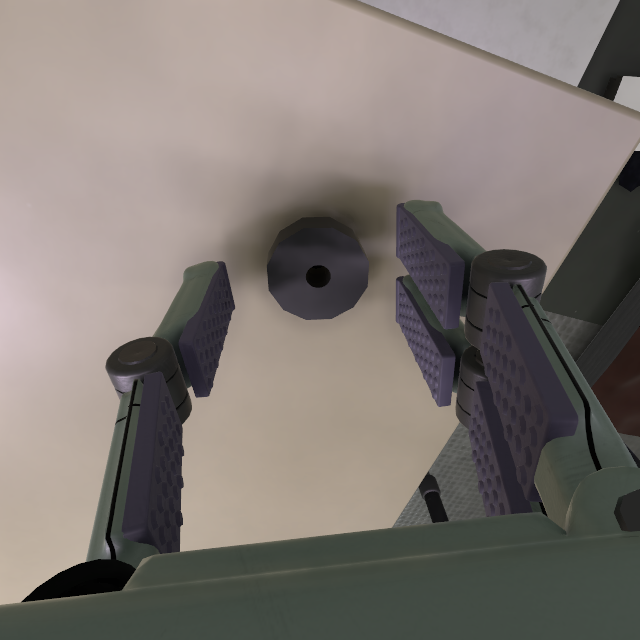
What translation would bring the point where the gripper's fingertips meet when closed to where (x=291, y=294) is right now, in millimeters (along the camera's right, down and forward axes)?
(-9, -2, 17)

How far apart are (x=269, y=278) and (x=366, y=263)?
0.110 feet

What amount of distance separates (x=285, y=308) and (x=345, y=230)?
3.5 cm

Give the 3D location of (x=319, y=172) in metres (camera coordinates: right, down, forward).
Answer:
(0.000, -0.050, 0.141)

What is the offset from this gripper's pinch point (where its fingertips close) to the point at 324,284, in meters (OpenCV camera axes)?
(0.003, -0.006, 0.017)

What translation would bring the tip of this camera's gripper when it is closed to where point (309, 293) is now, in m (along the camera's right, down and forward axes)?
(-0.002, -0.003, 0.017)

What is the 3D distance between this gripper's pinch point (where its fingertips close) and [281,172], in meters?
0.046

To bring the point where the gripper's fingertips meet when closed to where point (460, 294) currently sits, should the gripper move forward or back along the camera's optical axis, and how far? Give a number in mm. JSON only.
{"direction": "back", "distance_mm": 33}

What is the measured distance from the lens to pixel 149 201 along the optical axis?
14.3 centimetres

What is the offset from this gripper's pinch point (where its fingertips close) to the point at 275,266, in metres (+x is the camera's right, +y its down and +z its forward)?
(-0.014, -0.011, 0.011)

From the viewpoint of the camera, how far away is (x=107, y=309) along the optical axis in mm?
163

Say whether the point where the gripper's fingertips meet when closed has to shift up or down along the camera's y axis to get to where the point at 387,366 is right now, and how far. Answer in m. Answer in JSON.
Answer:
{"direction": "down", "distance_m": 0.028}

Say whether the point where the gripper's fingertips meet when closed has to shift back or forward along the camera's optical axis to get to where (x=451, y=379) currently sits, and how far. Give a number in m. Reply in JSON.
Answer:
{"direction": "back", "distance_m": 0.020}

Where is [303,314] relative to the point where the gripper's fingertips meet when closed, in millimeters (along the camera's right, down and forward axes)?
(-5, 5, 21)

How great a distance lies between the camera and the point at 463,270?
0.094m

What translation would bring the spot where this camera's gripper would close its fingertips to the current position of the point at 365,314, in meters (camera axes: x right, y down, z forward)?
(0.020, 0.004, 0.042)

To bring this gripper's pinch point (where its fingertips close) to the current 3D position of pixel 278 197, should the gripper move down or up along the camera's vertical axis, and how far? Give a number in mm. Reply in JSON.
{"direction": "up", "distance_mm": 36}

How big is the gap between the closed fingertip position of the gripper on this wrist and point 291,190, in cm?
4.1

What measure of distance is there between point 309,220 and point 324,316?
0.114 ft

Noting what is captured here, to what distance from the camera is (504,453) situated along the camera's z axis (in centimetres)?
8.0
